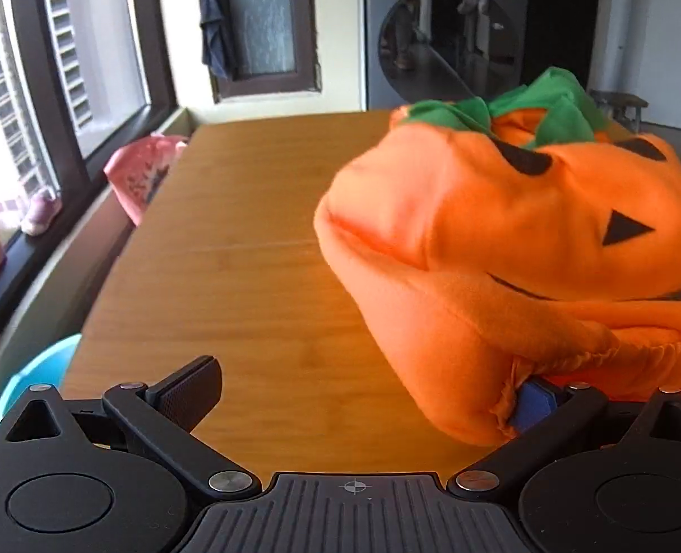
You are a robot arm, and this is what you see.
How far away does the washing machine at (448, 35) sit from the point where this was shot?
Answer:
about 130.4 cm
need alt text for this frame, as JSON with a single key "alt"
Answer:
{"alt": "A black two-jaw gripper at an orange pumpkin-face fabric item on a wooden table beside a window"}
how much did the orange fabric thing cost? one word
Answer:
Unknown
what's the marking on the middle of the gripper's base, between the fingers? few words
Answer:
a small circle with a cross
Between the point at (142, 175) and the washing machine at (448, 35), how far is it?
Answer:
about 114.0 cm
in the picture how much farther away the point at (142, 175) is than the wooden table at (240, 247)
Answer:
about 61.9 cm
